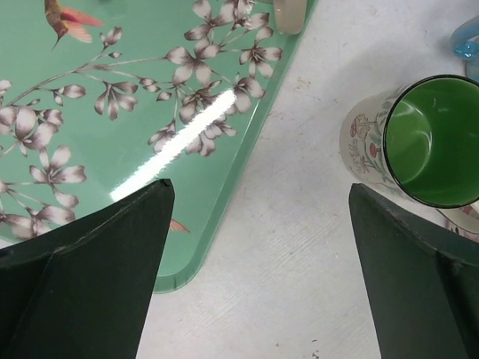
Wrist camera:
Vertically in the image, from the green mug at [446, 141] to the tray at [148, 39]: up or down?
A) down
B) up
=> B
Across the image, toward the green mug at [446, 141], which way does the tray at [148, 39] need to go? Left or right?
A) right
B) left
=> A
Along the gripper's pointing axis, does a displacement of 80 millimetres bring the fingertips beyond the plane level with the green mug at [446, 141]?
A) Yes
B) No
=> B
